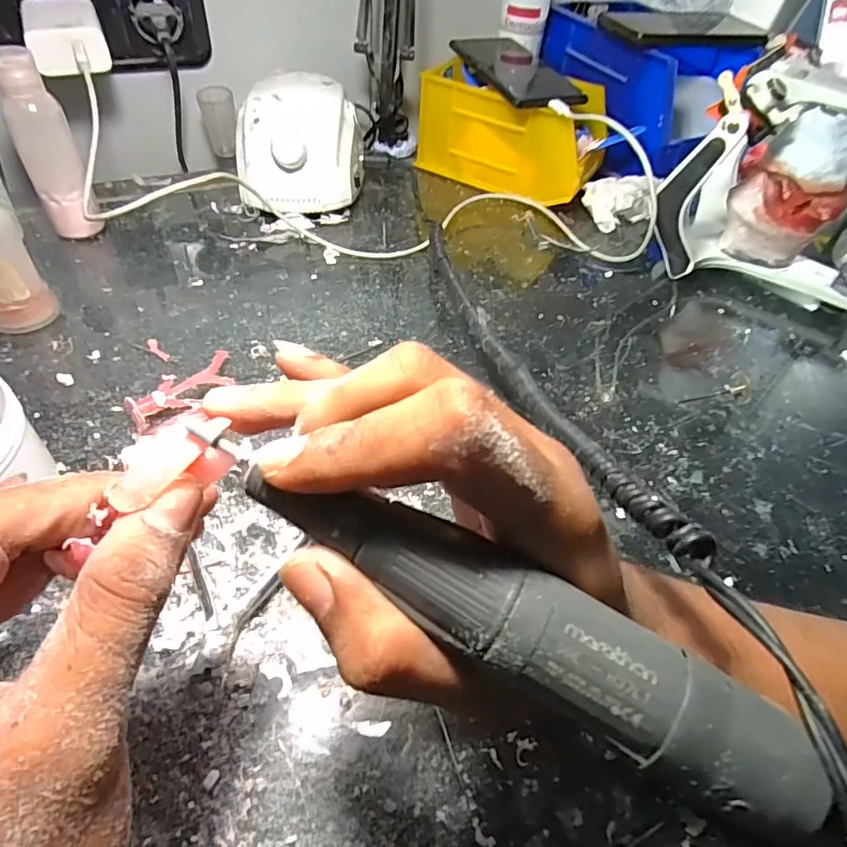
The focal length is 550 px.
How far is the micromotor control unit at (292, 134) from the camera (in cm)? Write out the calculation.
Opposite edges: (301, 71), (301, 214)
Physical span ≈ 12.9 cm
Span in the image = 214 − 71 = 143 px
Distance = focal length × physical span ÷ span in the image = 550 × 12.9 ÷ 143 = 49.6 cm
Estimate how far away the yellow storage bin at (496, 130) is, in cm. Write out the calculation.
Opposite edges: (418, 119), (604, 153)
Physical span ≈ 19.0 cm
Span in the image = √((604 − 418)² + (153 − 119)²) = 189 px
Distance = focal length × physical span ÷ span in the image = 550 × 19.0 ÷ 189 = 55.3 cm
